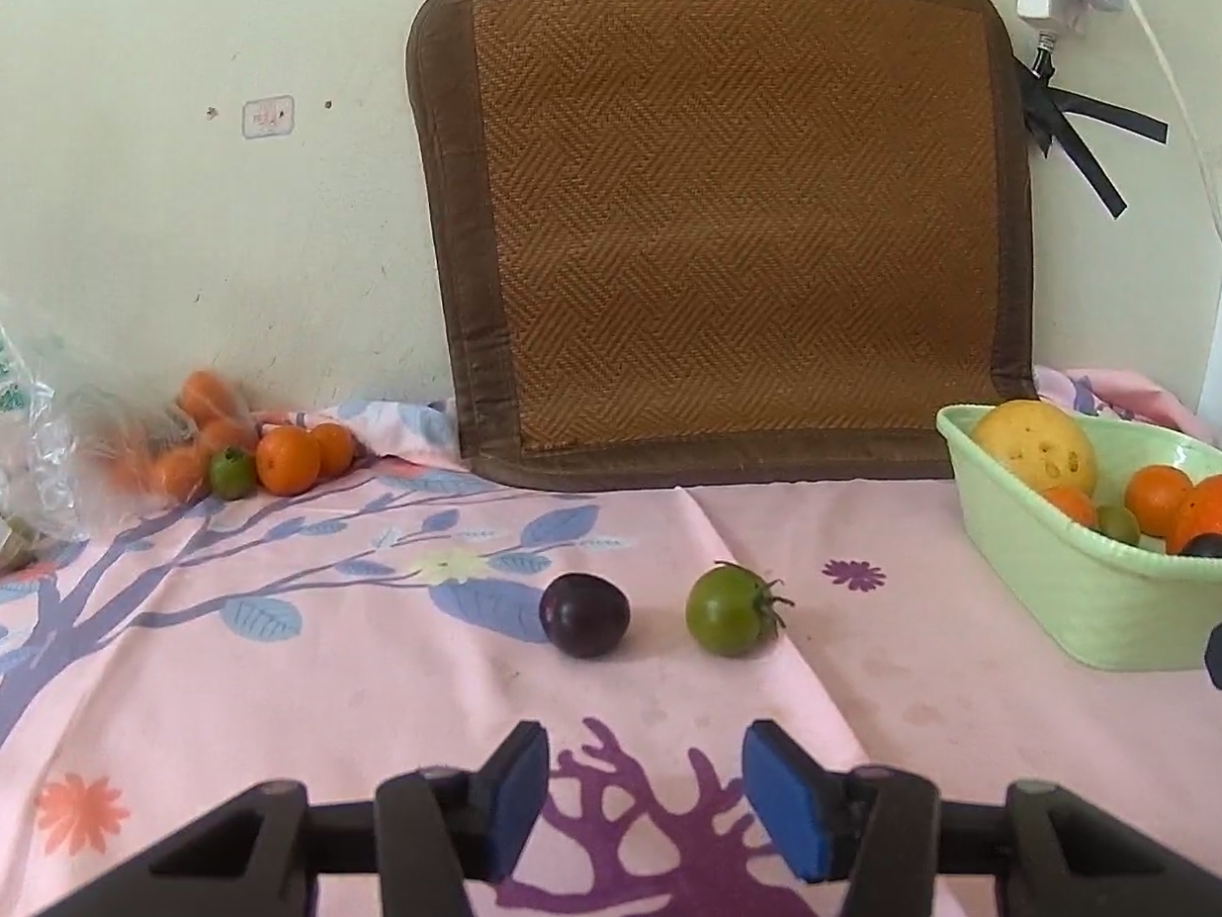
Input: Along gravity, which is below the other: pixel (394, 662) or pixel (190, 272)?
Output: Pixel (394, 662).
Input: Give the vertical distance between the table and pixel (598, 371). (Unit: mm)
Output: 35 millimeters.
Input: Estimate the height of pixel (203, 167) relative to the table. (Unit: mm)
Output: 184 millimeters.
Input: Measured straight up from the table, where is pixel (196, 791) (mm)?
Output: 0 millimeters.
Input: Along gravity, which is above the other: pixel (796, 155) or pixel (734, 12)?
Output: Pixel (734, 12).
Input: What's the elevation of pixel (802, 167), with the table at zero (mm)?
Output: 164 millimeters.
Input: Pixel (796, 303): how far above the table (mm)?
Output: 79 millimeters.
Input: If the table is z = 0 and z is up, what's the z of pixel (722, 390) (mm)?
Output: 25 millimeters.
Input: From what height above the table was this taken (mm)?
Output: 135 millimeters.
